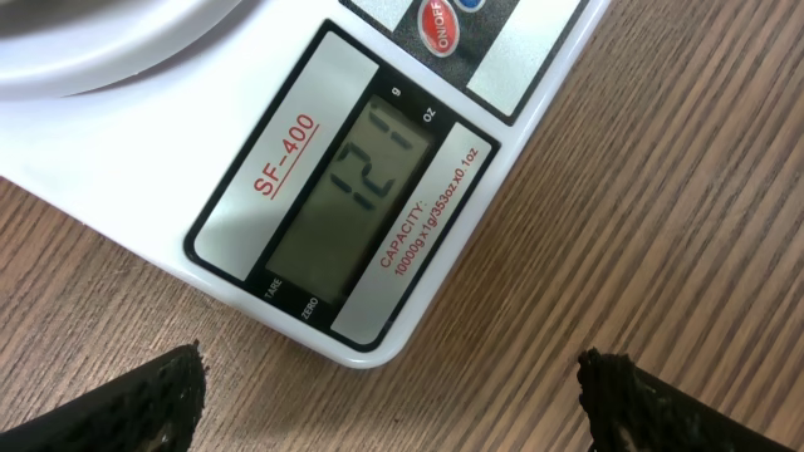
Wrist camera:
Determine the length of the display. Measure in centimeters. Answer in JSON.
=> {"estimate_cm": 5.1}
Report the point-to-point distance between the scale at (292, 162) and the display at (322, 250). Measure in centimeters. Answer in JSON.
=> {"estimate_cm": 2.3}
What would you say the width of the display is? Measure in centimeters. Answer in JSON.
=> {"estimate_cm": 2.0}
